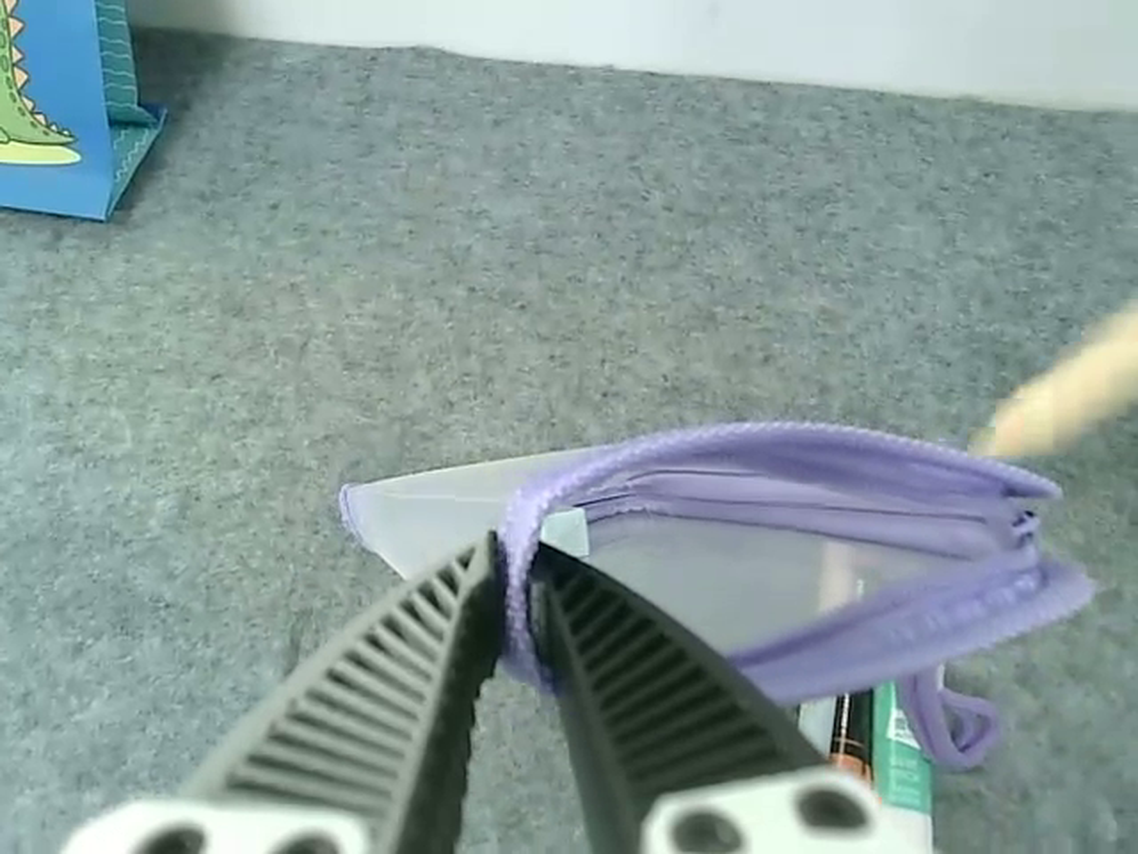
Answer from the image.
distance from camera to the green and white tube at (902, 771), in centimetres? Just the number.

28.1

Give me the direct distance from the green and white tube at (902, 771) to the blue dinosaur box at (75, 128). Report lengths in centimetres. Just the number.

43.5

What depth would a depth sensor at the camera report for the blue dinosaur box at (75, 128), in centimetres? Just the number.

36.7

